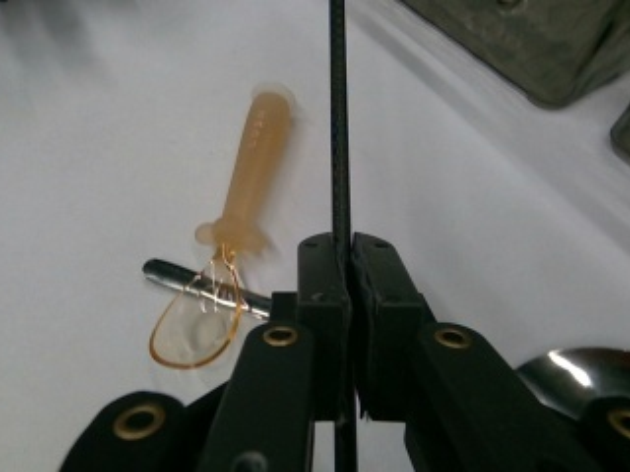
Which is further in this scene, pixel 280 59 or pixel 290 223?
pixel 280 59

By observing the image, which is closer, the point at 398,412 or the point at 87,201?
the point at 398,412

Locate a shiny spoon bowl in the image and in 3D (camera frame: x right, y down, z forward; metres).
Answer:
(609,378), at (0.084, 0.041, 0.125)

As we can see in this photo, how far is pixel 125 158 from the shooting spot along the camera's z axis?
201 millimetres

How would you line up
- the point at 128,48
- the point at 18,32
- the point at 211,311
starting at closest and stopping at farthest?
the point at 211,311 → the point at 128,48 → the point at 18,32

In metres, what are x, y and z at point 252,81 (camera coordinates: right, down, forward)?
(-0.032, -0.080, 0.220)

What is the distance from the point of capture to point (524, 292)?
14.9 centimetres

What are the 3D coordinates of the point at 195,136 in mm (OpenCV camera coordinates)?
(-57, -48, 203)

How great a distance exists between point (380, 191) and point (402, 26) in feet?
0.360

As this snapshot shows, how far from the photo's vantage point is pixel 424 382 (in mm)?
65

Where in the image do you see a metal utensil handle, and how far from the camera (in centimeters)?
(178, 276), 16.2 centimeters

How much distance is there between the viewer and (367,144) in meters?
0.190

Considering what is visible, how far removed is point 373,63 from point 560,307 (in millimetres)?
142

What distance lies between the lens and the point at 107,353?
0.151 meters

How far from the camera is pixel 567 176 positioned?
6.77 inches

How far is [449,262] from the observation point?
0.515 feet

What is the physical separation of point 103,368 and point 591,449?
145 millimetres

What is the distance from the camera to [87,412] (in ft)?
0.460

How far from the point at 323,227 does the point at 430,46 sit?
118 mm

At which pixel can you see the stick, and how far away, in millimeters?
[339, 138], 112 millimeters
